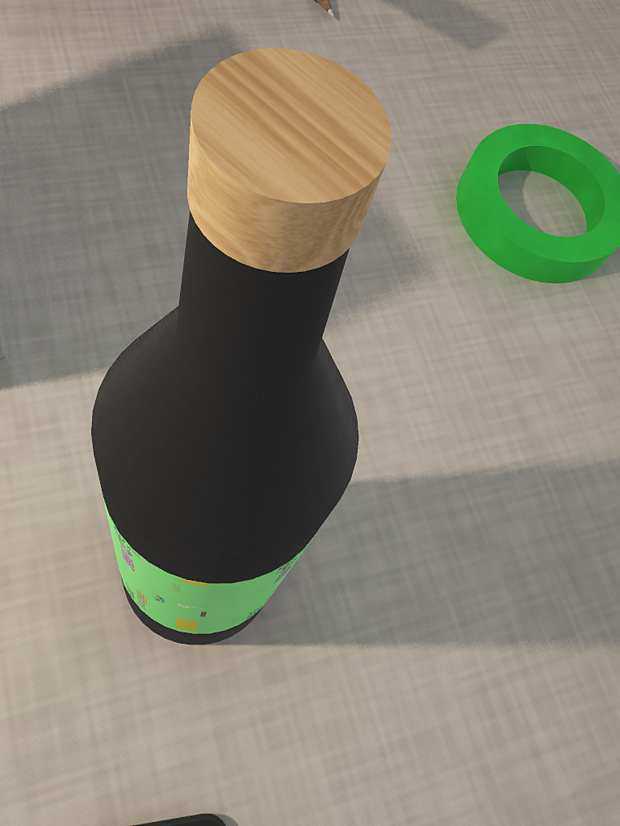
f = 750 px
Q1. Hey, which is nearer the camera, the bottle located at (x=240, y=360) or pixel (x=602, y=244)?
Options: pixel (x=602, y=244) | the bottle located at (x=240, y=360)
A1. the bottle located at (x=240, y=360)

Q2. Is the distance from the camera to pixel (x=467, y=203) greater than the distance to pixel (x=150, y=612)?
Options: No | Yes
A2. Yes

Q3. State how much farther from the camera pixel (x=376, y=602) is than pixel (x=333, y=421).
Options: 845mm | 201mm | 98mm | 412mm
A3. 201mm

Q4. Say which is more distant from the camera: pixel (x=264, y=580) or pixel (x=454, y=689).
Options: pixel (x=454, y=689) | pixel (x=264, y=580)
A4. pixel (x=454, y=689)

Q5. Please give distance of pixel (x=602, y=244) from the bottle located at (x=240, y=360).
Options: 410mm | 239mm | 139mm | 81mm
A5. 410mm

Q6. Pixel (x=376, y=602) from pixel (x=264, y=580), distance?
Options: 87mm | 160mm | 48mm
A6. 160mm

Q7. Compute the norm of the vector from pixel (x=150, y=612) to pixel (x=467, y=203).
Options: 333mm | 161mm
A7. 333mm

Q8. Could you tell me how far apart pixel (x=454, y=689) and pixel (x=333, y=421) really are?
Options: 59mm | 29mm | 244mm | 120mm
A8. 244mm

